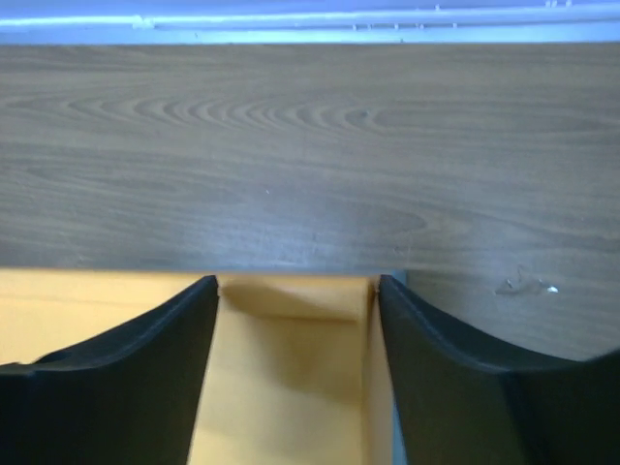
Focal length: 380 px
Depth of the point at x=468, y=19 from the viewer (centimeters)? about 27.7 cm
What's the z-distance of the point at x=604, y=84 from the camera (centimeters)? about 24.4 cm
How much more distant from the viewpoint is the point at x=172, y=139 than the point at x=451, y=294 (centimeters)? about 8.6 cm
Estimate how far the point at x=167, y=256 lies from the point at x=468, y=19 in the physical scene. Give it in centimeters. about 31.3 cm
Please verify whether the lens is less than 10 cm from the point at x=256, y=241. no
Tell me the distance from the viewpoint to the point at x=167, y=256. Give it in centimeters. about 34.7 cm
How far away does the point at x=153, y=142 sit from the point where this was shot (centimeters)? about 36.0 cm
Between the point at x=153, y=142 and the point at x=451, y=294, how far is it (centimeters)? about 29.6 cm
